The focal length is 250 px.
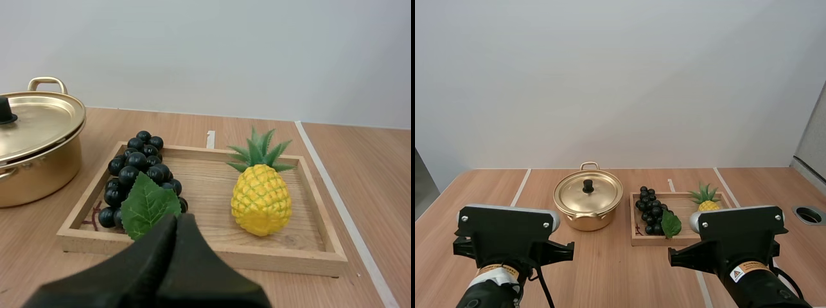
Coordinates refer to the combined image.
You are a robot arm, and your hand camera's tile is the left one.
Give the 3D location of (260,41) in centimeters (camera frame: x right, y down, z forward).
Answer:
(8.8, -18.8, 40.4)

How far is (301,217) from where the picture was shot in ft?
0.90

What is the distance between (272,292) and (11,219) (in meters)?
0.28

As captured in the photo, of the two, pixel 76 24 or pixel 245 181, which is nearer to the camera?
pixel 245 181

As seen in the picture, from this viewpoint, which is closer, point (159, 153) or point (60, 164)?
point (60, 164)

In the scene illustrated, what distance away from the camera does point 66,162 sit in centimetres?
29.0

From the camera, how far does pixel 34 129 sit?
0.903ft

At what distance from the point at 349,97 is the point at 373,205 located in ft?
0.74

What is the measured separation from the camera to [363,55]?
40.8cm

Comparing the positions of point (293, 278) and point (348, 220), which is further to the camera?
point (348, 220)

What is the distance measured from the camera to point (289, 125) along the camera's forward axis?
0.47 meters

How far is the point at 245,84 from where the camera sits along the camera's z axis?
17.64 inches

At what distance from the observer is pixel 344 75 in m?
0.43

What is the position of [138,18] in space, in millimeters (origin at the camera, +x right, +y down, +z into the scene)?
(-110, -220, 393)

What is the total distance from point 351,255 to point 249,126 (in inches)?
10.69

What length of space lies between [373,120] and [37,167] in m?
0.55

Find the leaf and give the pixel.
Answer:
[149, 204]

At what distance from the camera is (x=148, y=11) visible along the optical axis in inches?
15.21
